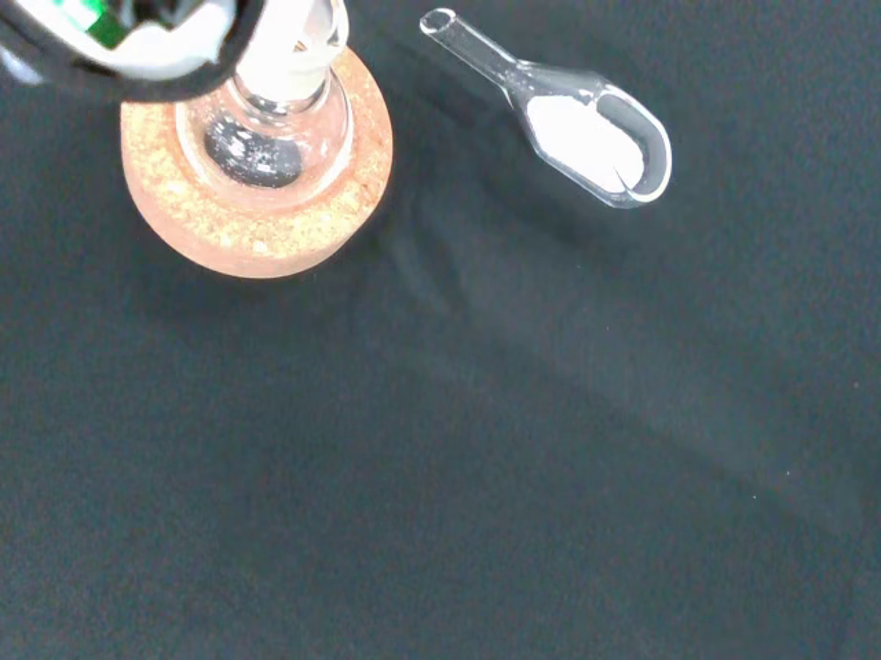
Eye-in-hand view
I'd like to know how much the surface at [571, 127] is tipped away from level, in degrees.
23°
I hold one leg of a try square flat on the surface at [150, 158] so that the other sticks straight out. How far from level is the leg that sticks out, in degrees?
78°
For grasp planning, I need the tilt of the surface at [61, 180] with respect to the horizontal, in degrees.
0°
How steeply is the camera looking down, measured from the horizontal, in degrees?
67°
